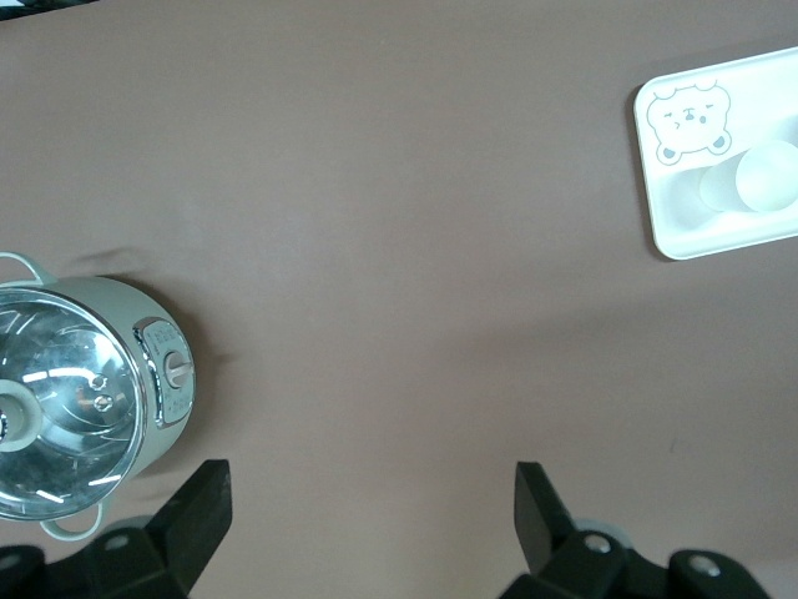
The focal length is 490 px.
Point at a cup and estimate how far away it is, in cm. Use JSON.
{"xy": [761, 181], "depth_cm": 50.8}
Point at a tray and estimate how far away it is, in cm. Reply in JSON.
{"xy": [680, 225], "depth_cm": 59.7}
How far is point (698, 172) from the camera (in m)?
0.591
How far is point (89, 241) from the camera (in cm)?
59.9
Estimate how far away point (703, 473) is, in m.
0.633
